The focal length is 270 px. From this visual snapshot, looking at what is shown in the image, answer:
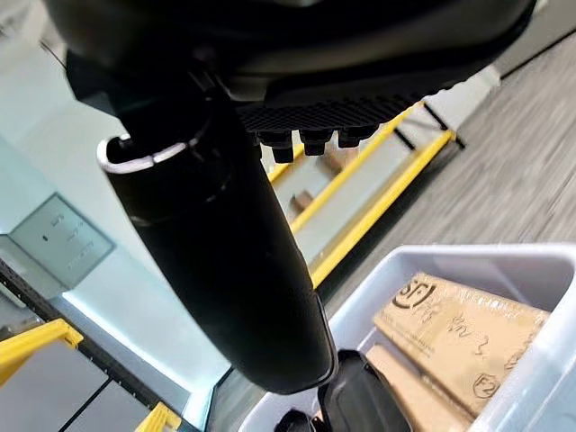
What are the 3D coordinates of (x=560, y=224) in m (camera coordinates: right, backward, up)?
(0.887, -0.864, -0.008)

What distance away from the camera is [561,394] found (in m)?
0.220

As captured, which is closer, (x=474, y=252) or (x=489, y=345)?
(x=489, y=345)

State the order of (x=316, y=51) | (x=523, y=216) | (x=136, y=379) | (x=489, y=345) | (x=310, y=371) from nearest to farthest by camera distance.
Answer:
1. (x=316, y=51)
2. (x=310, y=371)
3. (x=489, y=345)
4. (x=136, y=379)
5. (x=523, y=216)

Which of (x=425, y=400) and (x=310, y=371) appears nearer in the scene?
(x=310, y=371)

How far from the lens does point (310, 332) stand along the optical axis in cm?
7.6

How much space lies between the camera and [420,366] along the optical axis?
374 mm

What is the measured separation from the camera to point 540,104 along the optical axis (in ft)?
5.292

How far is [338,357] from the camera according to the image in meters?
0.552

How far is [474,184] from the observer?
1.511 metres

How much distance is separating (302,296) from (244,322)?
0.017 m

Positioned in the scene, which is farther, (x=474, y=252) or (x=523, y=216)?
(x=523, y=216)

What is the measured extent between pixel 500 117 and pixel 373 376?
7.426ft

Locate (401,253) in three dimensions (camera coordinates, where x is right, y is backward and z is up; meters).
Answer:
(0.255, -0.596, -0.068)

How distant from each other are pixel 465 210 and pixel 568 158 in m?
0.422

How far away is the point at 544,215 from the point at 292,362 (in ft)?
4.150

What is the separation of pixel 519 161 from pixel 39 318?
78.33 inches

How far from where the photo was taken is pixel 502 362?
0.950 feet

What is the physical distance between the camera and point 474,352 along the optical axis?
1.059ft

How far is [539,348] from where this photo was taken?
227mm

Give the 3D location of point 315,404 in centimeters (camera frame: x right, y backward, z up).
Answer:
(6.0, -54.5, -36.7)

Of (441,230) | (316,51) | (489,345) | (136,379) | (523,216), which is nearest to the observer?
(316,51)

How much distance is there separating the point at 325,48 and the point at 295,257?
1.80 inches
